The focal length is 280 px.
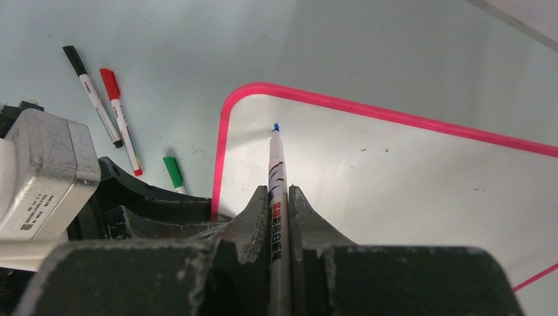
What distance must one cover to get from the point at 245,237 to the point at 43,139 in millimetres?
91

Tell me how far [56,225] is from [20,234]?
11mm

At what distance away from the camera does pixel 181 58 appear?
379mm

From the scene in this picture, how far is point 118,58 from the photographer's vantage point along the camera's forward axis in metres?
0.366

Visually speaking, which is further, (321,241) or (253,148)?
(253,148)

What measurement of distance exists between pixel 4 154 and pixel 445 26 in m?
0.540

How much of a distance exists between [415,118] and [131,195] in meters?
0.188

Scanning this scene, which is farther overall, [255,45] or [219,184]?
[255,45]

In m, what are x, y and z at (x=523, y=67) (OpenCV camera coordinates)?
(0.400, -0.152, 0.462)

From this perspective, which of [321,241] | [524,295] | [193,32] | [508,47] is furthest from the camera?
[508,47]

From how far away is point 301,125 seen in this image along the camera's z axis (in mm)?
180

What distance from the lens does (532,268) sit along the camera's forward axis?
0.298 metres

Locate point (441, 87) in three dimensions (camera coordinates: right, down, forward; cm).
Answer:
(24.9, -11.1, 43.5)

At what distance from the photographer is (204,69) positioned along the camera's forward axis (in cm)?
38.2

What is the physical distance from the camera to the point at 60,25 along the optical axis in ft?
1.175

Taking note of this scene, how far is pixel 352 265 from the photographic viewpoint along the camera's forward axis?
0.106 feet

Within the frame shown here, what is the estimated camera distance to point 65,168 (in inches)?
4.12
